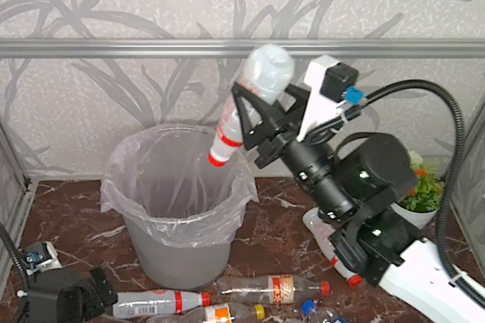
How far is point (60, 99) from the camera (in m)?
1.075
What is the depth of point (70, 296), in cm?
57.8
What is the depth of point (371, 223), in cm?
52.9
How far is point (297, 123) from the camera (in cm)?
51.9
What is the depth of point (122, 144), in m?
0.896
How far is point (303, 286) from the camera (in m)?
0.976
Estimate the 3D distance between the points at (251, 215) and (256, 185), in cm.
27.6
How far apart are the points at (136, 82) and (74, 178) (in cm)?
34.8
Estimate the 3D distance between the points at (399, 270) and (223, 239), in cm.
39.2
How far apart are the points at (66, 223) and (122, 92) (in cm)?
35.6
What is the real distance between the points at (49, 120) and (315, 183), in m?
0.819
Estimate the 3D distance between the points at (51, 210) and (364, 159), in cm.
91.8
